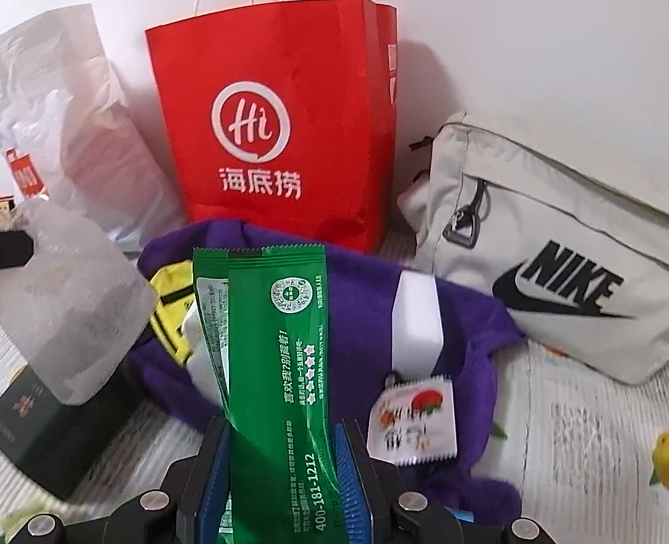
- farther from viewpoint the point at (147, 521) vs the point at (408, 35): the point at (408, 35)
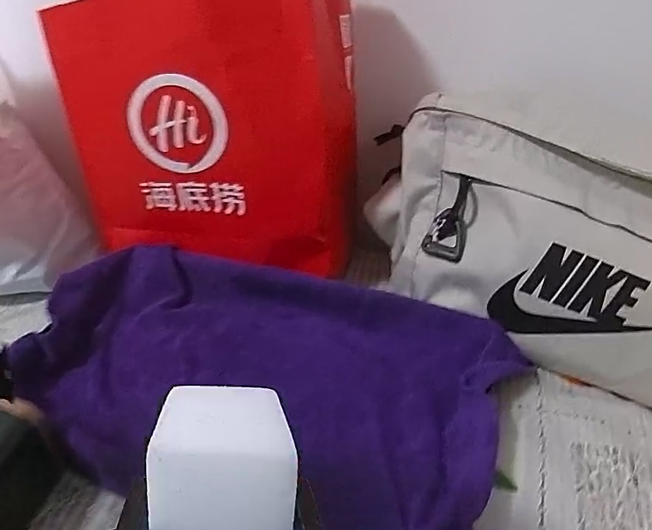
- farther from viewpoint the point at (557, 316) vs the point at (19, 231): the point at (19, 231)
